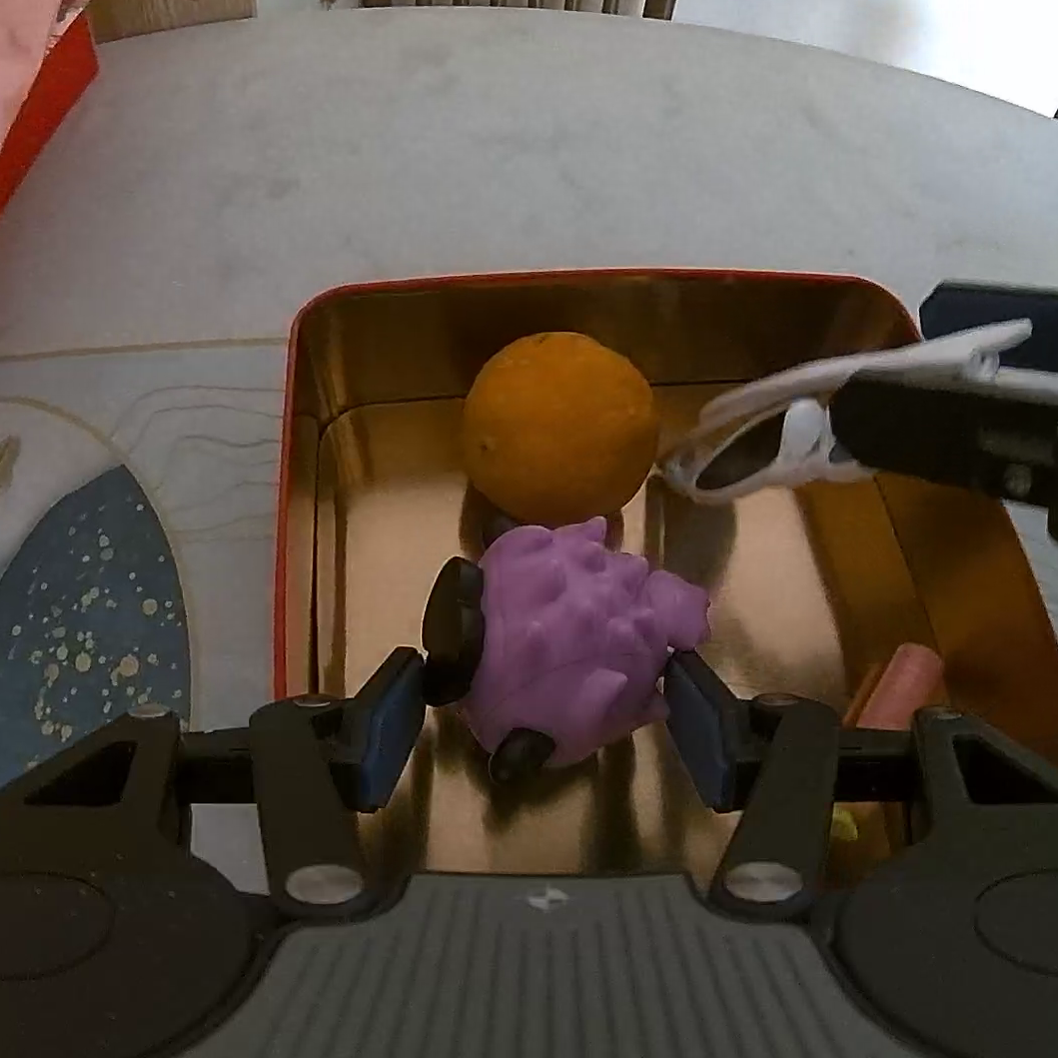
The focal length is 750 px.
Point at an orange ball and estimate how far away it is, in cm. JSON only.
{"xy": [560, 417], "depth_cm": 18.3}
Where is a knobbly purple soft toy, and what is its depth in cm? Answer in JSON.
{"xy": [554, 637], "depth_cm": 13.8}
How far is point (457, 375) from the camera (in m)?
0.22
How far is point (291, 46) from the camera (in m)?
0.39
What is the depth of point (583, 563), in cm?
14.9
